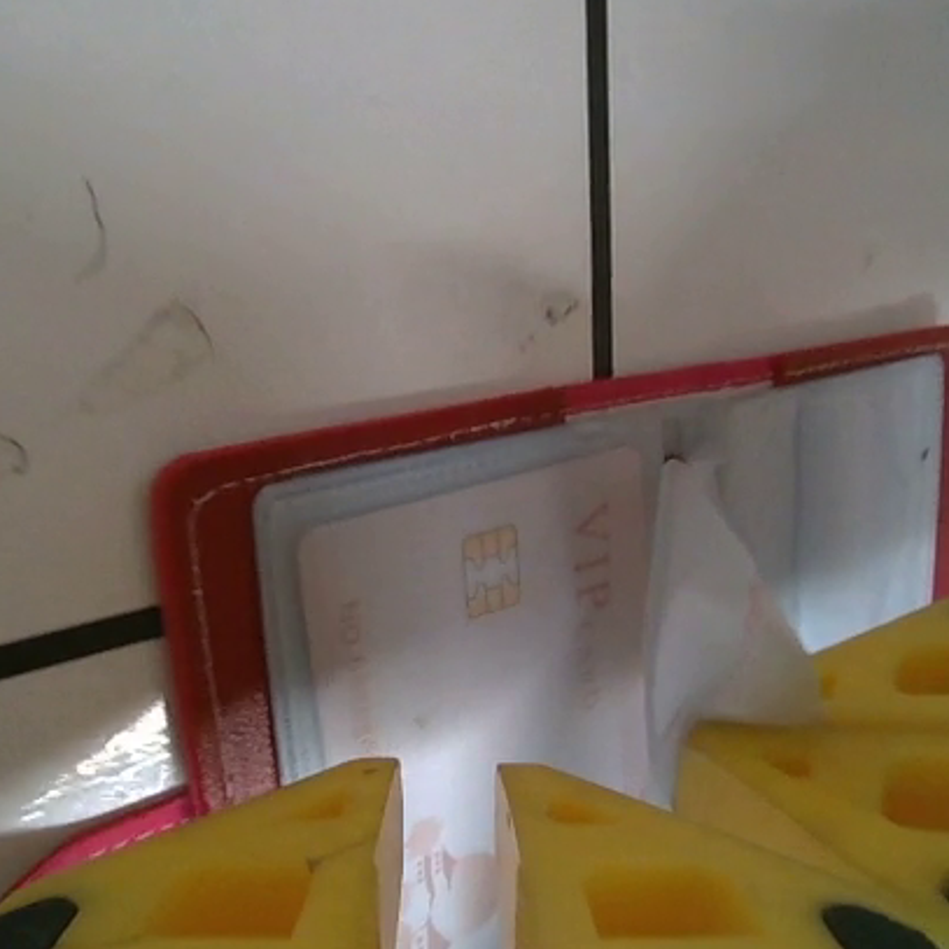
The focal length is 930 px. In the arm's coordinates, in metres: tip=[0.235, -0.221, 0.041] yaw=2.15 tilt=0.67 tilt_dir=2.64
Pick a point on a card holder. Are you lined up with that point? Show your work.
Card holder: pixel (220, 605)
Spot straight below the gripper: (322, 709)
Error right in the image ≈ -0.013 m
Error up in the image ≈ 0.015 m
Image right, in the arm's axes = (cos(yaw), sin(yaw)) = (cos(2.15), sin(2.15)) = (-0.547, 0.837)
Image up, in the arm's axes = (-sin(yaw), cos(yaw)) = (-0.837, -0.547)
Move = error right · image right + error up · image up = -0.013 · (-0.547, 0.837) + 0.015 · (-0.837, -0.547) = (-0.005, -0.019) m
Goal = tip + move = (0.235, -0.221) + (-0.005, -0.019) = (0.230, -0.240) m
Length of the move = √((-0.005)² + (-0.019)²) = 0.01965 m
Lined up (within 0.02 m)? 0.01965 < 0.02, so yes
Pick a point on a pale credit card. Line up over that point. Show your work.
Pale credit card: pixel (441, 605)
Spot straight below the gripper: (322, 709)
Error right in the image ≈ 0.018 m
Error up in the image ≈ 0.010 m
Image right, in the arm's axes = (cos(yaw), sin(yaw)) = (cos(2.15), sin(2.15)) = (-0.547, 0.837)
Image up, in the arm's axes = (-sin(yaw), cos(yaw)) = (-0.837, -0.547)
Move = error right · image right + error up · image up = 0.018 · (-0.547, 0.837) + 0.010 · (-0.837, -0.547) = (-0.018, 0.010) m
Goal = tip + move = (0.235, -0.221) + (-0.018, 0.010) = (0.217, -0.211) m
Length of the move = √((-0.018)² + 0.010²) = 0.021 m
Already lined up (within 0.02 m)? 0.021 ≥ 0.02, so no
